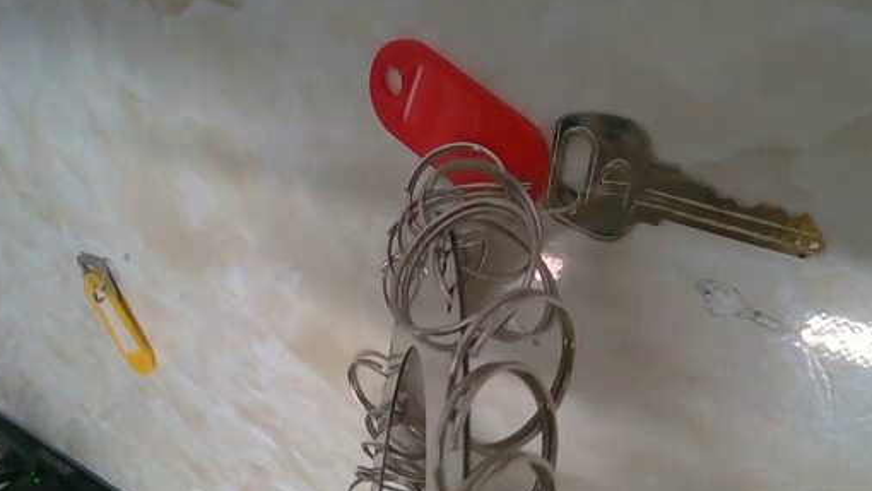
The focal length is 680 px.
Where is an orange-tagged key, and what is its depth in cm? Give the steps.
Position in the image: (117, 315)
Endpoints: (84, 253), (146, 373)
Size in the image = √((146 - 84)² + (373 - 253)²) = 135 px
Real size ≈ 5.7 cm
Depth = focal length × real size / size in the image = 680 × 5.7 / 135 = 28.7 cm
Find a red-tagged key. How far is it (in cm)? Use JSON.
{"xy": [602, 180], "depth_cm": 13.3}
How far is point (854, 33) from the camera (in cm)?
9.9
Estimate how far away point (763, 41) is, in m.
0.106
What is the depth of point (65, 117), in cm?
24.0
